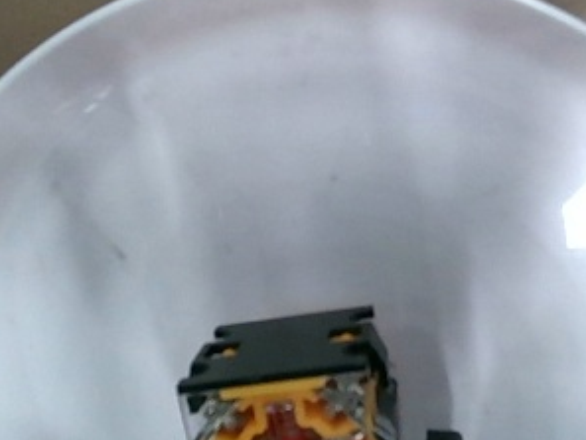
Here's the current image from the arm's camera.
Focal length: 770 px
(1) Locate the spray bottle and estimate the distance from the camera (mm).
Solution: No spray bottle in view.
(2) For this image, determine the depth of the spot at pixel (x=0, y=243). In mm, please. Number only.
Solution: 159
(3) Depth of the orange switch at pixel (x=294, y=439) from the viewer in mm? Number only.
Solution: 123
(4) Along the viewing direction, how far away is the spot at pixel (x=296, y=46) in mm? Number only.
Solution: 140
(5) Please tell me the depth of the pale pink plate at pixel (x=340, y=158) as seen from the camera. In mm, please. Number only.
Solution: 144
